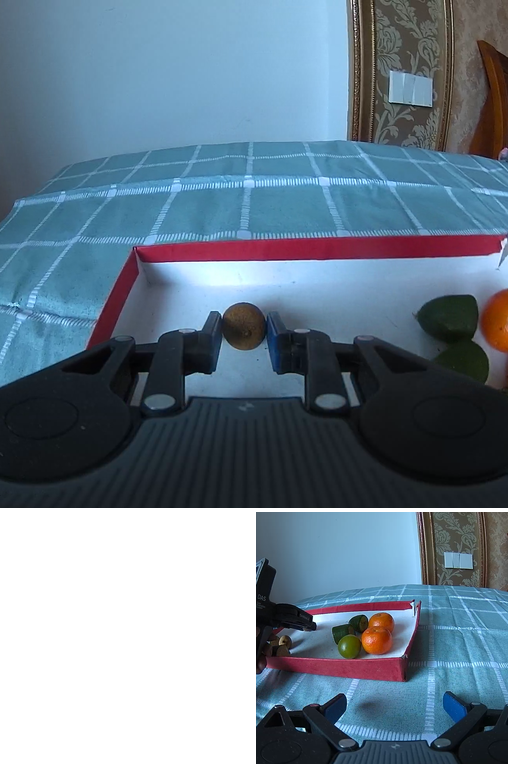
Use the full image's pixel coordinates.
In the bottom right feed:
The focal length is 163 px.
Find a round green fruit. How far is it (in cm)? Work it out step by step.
Position in the image: (349, 646)
Edge pixels: (337, 646), (361, 646)
Apparent size = 361 − 337 = 24 px
Physical size ≈ 3.4 cm
Distance = focal length × physical size ÷ apparent size = 163 × 3.4 ÷ 24 = 23.1 cm
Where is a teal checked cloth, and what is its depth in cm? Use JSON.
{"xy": [483, 646], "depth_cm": 22.7}
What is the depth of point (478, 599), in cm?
42.5
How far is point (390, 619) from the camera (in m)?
0.263
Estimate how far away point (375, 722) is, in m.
0.145
